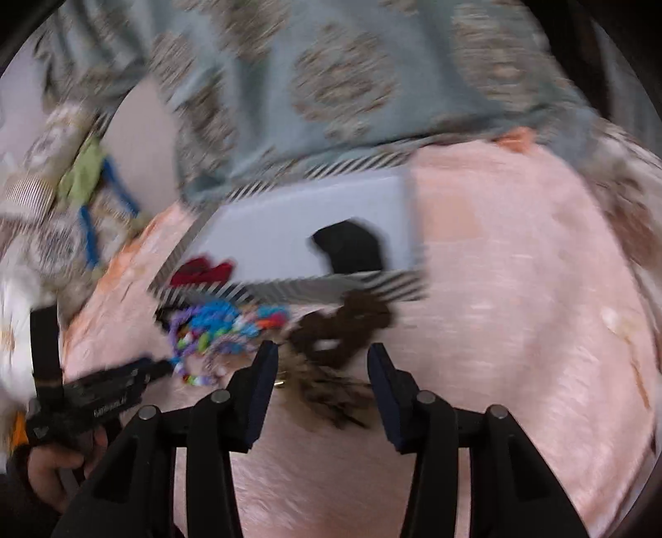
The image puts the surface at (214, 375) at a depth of 194 millimeters.
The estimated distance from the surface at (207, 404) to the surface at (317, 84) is 493 millimeters.
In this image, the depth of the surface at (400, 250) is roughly 230 millimeters.
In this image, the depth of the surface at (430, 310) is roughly 174 millimeters.
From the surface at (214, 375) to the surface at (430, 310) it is 182 millimeters.
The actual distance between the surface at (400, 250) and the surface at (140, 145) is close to 862 millimeters.
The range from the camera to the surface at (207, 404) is 70 millimeters.
